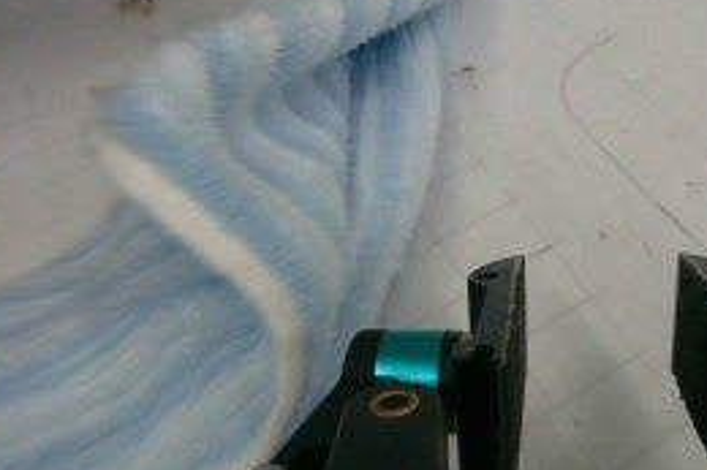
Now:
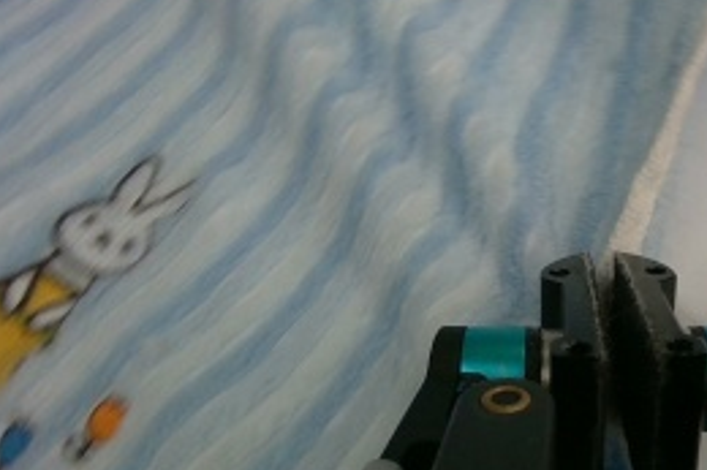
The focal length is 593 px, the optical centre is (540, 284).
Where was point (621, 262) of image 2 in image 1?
on the gripper
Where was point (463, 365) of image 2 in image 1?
on the gripper
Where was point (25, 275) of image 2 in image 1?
out of view
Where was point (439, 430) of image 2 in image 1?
on the gripper
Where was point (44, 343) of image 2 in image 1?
out of view
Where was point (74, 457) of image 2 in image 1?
out of view
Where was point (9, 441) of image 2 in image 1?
out of view
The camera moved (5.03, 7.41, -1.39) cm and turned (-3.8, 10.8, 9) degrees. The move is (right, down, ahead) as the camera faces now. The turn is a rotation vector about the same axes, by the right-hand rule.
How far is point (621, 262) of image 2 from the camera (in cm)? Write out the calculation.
Match in image 1: it moves with the camera, so can't triangulate
Depth by eye: about 9.7 cm
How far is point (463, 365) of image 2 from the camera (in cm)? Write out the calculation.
Match in image 1: it moves with the camera, so can't triangulate
Depth by eye: about 8.0 cm
